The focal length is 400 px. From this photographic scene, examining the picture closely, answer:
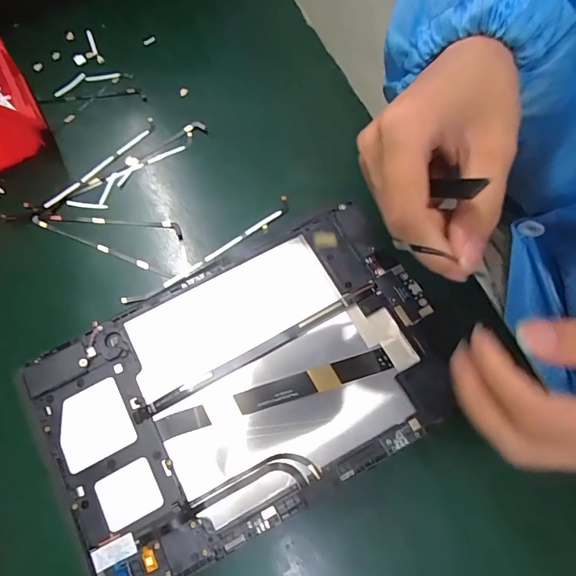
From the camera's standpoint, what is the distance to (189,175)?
320mm

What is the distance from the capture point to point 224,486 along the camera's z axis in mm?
218

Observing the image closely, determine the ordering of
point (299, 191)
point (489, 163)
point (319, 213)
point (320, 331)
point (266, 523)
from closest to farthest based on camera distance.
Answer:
1. point (489, 163)
2. point (266, 523)
3. point (320, 331)
4. point (319, 213)
5. point (299, 191)

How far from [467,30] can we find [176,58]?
26.2 cm

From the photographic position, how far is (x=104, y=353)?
0.779 ft

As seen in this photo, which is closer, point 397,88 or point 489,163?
point 489,163

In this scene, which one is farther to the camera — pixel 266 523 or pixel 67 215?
pixel 67 215

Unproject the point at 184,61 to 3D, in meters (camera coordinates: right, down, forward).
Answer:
(-0.098, -0.208, 0.368)

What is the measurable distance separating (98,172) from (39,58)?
0.147 meters

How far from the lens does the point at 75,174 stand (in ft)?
1.027

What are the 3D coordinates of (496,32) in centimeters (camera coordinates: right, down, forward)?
(9.8, -12.2, 20.7)

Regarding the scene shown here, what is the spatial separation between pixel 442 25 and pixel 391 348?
0.569 feet

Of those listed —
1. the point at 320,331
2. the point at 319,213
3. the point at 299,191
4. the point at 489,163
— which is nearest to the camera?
the point at 489,163

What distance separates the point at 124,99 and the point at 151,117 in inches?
1.17

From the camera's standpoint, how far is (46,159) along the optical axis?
0.319 metres

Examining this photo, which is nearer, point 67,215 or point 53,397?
point 53,397

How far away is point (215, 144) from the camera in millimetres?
331

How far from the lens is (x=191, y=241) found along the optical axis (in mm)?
297

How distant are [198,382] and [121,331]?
0.060 metres

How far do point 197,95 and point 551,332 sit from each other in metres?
0.313

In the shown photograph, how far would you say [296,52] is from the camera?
37.2cm

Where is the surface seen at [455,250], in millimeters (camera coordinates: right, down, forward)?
(73, -16, 186)

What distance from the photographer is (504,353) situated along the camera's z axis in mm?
189
